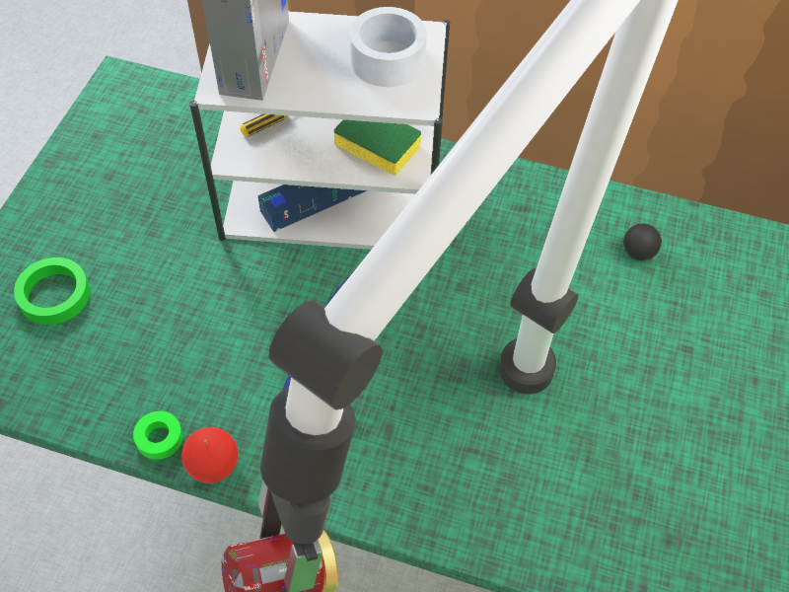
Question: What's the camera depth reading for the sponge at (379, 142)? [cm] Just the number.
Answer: 141

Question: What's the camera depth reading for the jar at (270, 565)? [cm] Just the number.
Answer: 94

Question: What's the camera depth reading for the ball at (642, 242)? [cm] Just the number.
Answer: 149

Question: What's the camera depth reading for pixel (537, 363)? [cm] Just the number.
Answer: 136

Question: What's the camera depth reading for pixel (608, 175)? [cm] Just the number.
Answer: 108

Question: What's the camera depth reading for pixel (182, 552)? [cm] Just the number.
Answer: 218

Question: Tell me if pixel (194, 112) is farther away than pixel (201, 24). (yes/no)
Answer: No.

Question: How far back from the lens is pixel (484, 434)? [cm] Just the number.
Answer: 137

